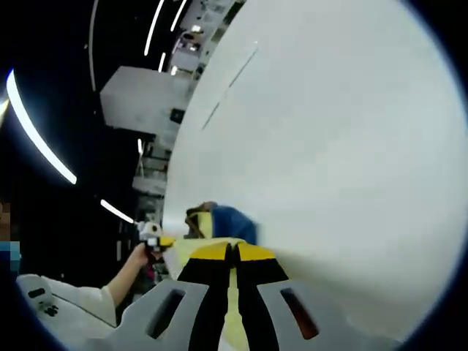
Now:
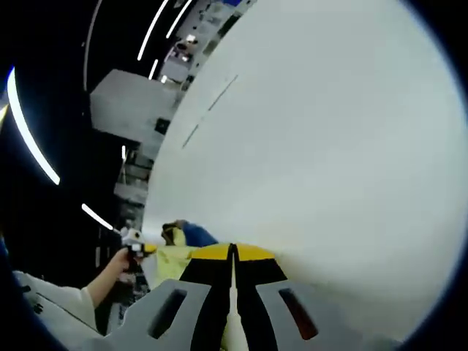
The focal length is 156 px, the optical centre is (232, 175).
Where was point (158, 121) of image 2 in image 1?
[172, 111]
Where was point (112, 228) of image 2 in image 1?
[132, 221]
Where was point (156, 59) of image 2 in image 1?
[164, 52]
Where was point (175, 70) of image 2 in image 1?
[184, 60]
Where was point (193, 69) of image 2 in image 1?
[203, 57]
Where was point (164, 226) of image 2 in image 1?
[188, 211]
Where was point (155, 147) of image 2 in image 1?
[171, 137]
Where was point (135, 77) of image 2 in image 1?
[144, 72]
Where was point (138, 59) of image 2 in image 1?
[145, 54]
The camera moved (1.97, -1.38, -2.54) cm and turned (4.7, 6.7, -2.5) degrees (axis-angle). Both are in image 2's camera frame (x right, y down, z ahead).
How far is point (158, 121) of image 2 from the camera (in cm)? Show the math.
In image 1: (172, 111)
Lens distortion: too large to triangulate
Depth by eye ~ 241.4 cm
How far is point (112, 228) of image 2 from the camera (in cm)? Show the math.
In image 1: (132, 221)
Lens distortion: too large to triangulate
Depth by eye ~ 412.6 cm
